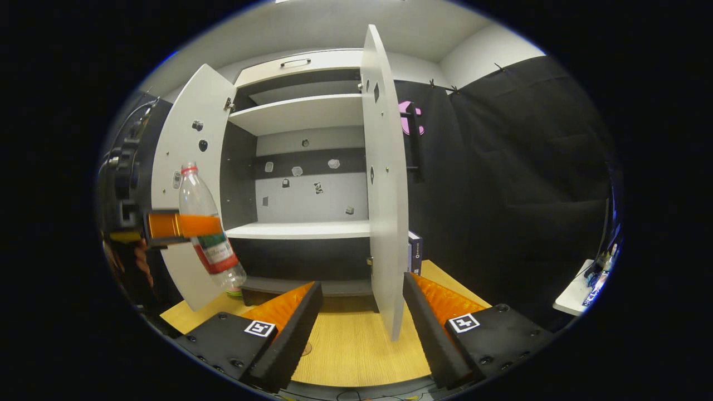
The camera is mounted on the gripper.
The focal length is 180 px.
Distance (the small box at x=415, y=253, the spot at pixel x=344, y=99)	669 millimetres
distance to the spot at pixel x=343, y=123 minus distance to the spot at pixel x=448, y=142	-265 millimetres
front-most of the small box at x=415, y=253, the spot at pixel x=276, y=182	the small box at x=415, y=253
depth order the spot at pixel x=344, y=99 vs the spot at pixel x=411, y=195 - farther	the spot at pixel x=411, y=195
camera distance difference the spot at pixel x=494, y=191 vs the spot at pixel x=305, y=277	191 millimetres
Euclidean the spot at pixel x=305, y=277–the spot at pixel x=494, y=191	1094 millimetres
